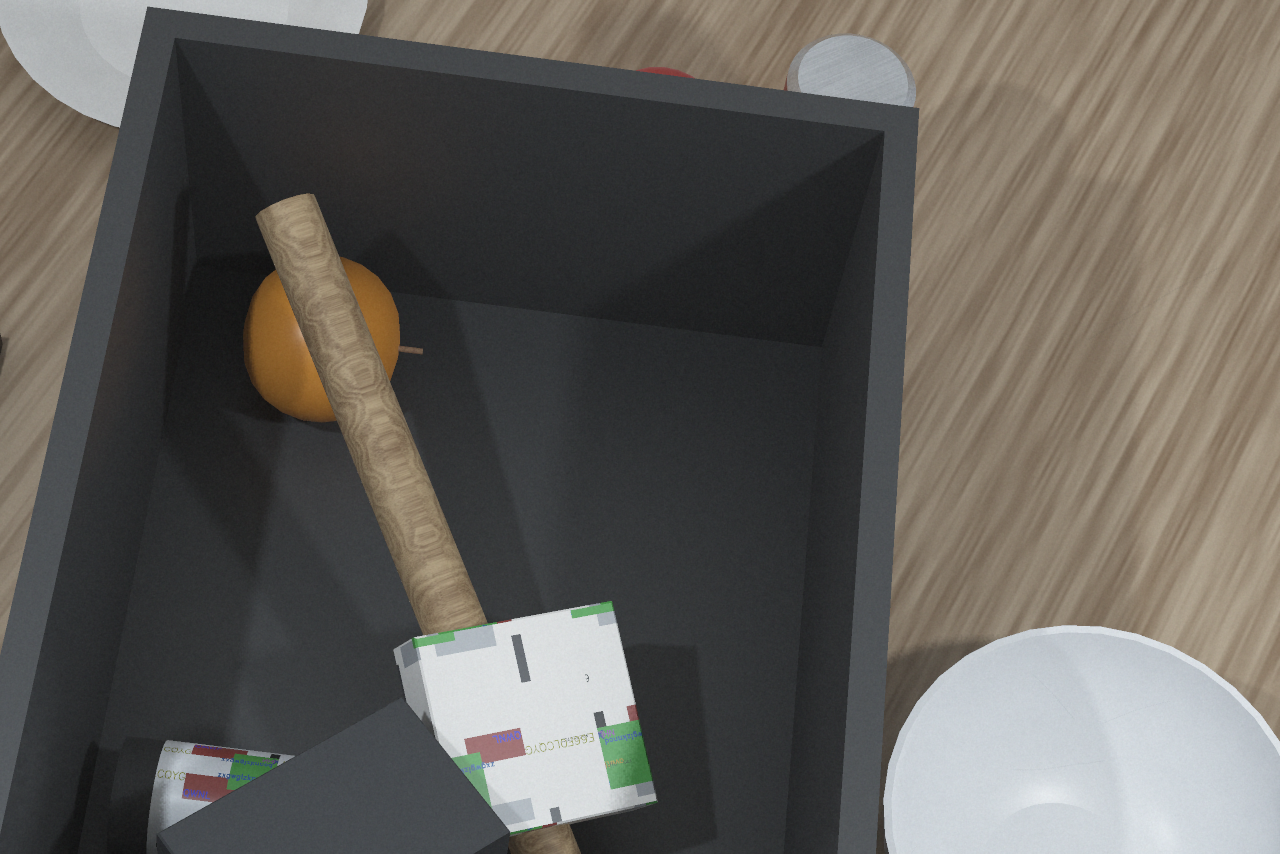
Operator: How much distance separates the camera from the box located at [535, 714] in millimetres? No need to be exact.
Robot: The box located at [535, 714] is at a depth of 1044 millimetres.
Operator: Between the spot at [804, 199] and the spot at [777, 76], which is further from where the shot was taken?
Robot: Of the spot at [777, 76] and the spot at [804, 199], the more remote from the camera is the spot at [777, 76].
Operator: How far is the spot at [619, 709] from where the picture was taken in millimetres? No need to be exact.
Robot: Along the camera's viewing axis, the spot at [619, 709] is 1056 millimetres out.
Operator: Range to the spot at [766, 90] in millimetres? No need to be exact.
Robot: The z-distance from the camera to the spot at [766, 90] is 1074 millimetres.
